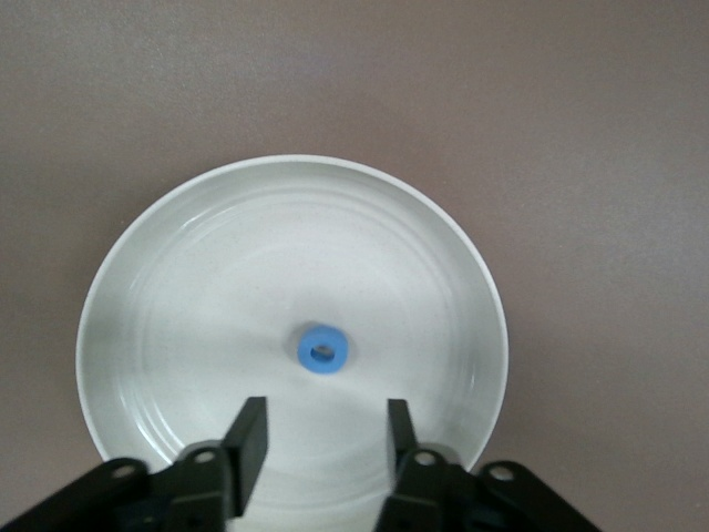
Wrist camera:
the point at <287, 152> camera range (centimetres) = 20.7
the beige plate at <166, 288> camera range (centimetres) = 20.4
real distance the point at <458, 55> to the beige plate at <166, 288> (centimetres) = 17.9
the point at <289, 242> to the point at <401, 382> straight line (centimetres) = 9.2
